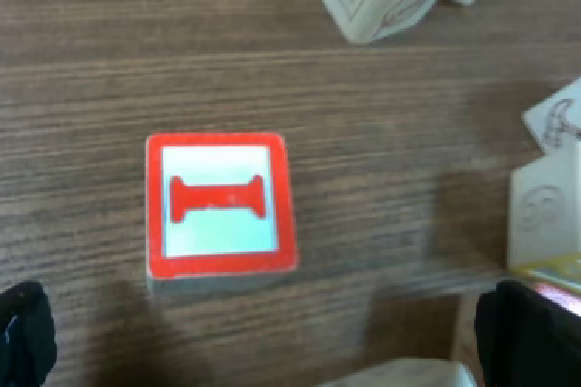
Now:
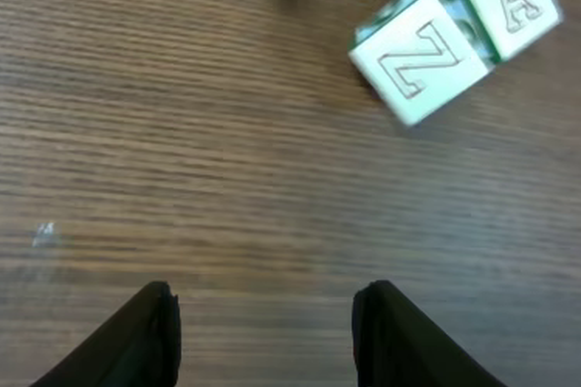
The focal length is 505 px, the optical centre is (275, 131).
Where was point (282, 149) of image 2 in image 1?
out of view
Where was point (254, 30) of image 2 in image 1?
out of view
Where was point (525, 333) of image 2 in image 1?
out of view
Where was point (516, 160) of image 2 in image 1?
out of view
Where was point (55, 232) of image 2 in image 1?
out of view
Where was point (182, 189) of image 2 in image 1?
out of view
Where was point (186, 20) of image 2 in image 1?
out of view
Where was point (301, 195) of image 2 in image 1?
out of view
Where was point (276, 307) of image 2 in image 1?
out of view
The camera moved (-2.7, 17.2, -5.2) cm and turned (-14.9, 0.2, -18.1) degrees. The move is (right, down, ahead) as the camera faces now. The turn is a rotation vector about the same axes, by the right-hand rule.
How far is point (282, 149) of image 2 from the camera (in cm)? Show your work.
Match in image 1: out of view, so can't triangulate
Depth by eye ≈ 16.9 cm
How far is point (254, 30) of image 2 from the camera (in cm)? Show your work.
Match in image 1: out of view, so can't triangulate
Depth by eye ≈ 16.9 cm
